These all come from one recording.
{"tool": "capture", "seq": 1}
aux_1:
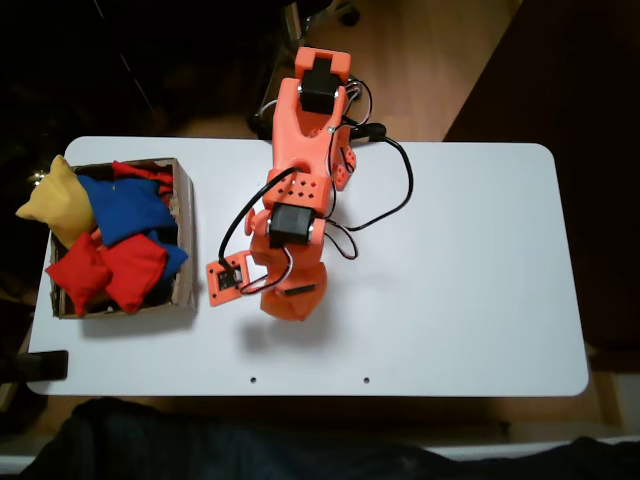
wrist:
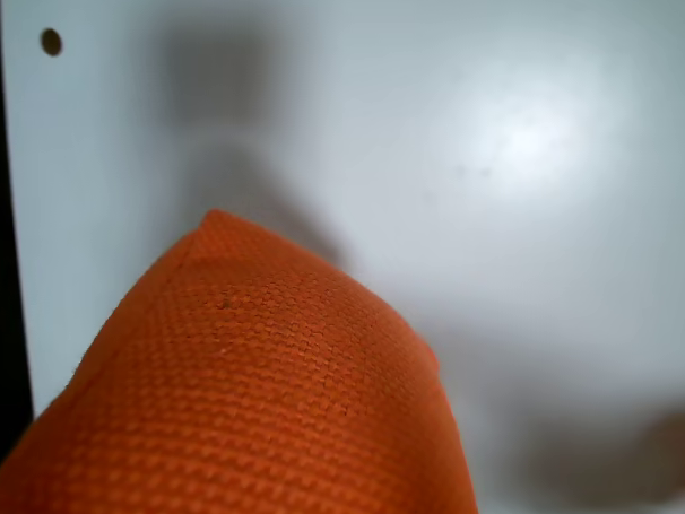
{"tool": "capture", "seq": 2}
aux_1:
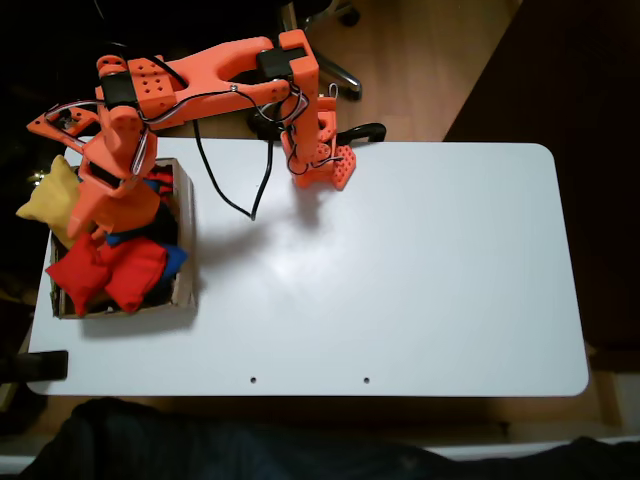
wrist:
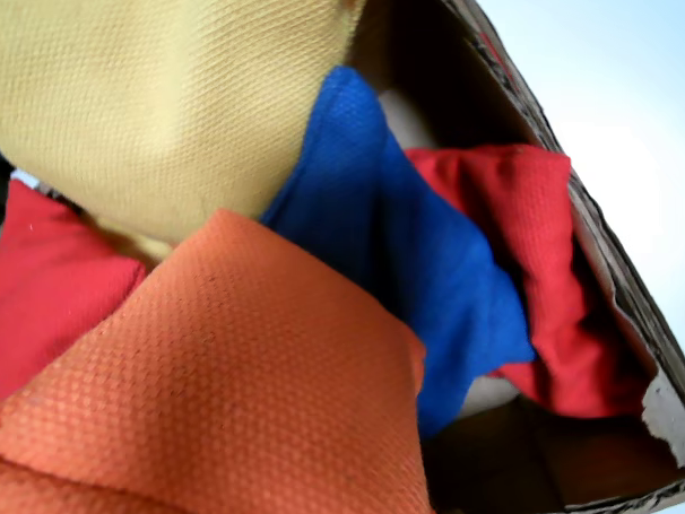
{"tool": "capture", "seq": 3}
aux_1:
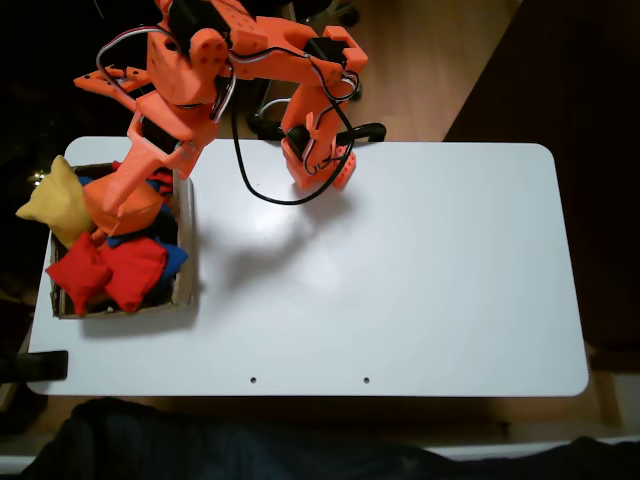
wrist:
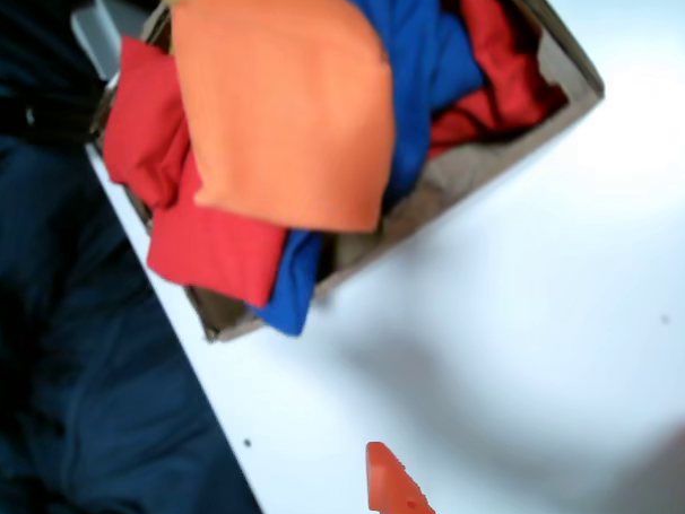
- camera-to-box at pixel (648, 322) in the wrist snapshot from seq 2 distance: 3.2 inches
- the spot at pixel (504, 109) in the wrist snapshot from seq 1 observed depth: 5.1 inches
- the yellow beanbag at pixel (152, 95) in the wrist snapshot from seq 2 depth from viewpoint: 3.0 inches
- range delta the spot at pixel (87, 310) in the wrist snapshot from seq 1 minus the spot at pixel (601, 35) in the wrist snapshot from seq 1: 2.4 inches
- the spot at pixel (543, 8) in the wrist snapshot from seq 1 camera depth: 4.6 inches
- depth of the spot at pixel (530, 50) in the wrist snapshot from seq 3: 5.6 inches
